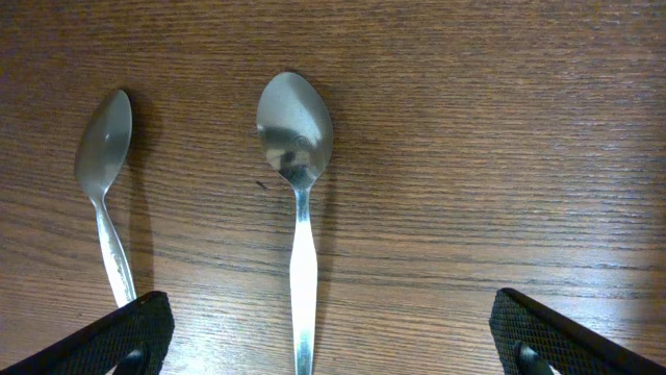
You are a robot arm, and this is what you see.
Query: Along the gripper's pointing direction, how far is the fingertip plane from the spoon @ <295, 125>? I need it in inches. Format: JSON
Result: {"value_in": 2.0}
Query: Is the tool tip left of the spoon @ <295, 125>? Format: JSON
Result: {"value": false}
